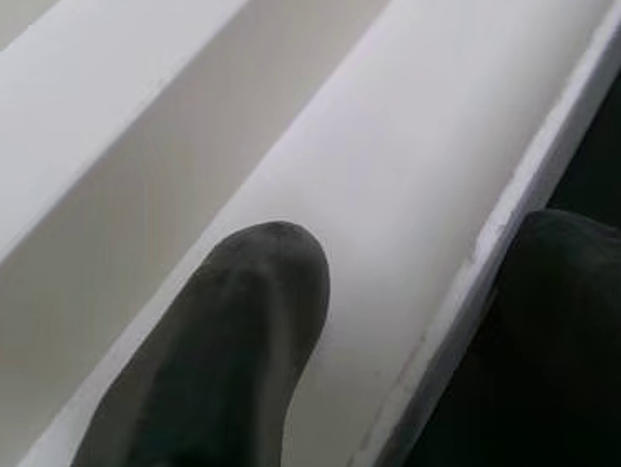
**Question:** How much distance separates the camera from the spot at pixel (132, 378) in inches?
**Answer:** 2.5

**Question:** For the spot at pixel (336, 226) and the spot at pixel (52, 42), whose distance to the camera is larger?
**Answer:** spot at pixel (52, 42)

**Question:** What's the depth to the spot at pixel (482, 431) in inches?
**Answer:** 3.6

**Question:** Depth check: which is nearer the camera, the spot at pixel (445, 436) or the spot at pixel (208, 221)?
**Answer:** spot at pixel (445, 436)

**Question:** Calculate the distance from the spot at pixel (336, 226) to the spot at pixel (132, 378). (in inches)
**Answer:** 2.8

**Question:** Range to the spot at pixel (47, 57) in inches?
**Answer:** 6.5

**Question:** How much distance lies between the spot at pixel (47, 57) and the spot at pixel (445, 436), point to point in inches?
**Answer:** 5.1

